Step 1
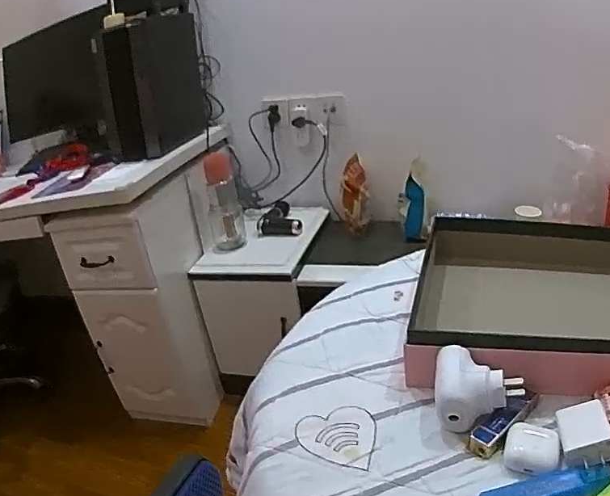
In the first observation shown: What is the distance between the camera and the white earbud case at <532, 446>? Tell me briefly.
0.31 m, roughly.
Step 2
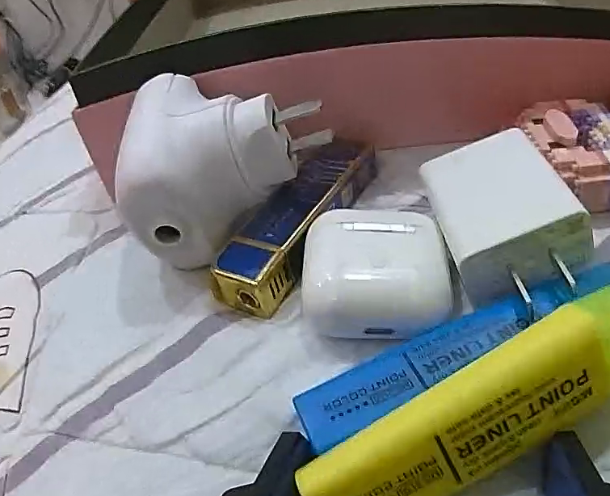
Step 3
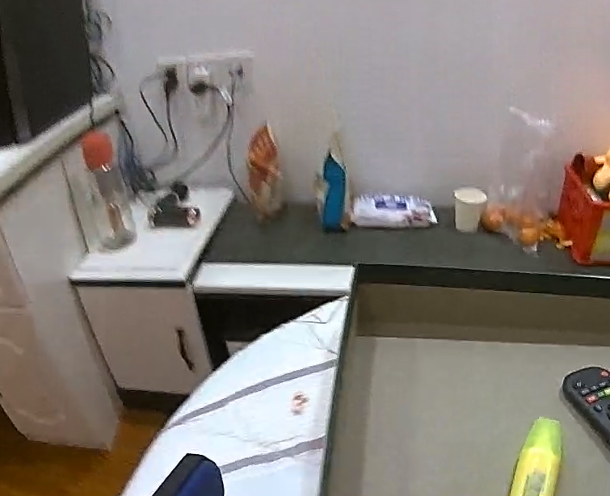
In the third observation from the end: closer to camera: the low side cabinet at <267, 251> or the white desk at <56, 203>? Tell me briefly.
Looks like the white desk.
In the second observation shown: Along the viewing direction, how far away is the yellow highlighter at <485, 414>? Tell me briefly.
About 0.09 m.
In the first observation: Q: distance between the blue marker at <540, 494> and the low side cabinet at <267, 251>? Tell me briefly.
Just about 1.10 m.
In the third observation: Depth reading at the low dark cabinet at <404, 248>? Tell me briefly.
1.08 m or so.
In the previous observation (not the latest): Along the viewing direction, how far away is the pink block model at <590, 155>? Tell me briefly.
Maybe 0.15 m.
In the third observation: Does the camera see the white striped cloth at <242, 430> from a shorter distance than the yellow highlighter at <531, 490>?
No
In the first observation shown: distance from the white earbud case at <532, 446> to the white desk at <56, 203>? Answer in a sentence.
I get 1.17 m.
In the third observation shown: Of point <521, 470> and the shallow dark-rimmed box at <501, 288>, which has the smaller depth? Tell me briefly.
Closer: point <521, 470>
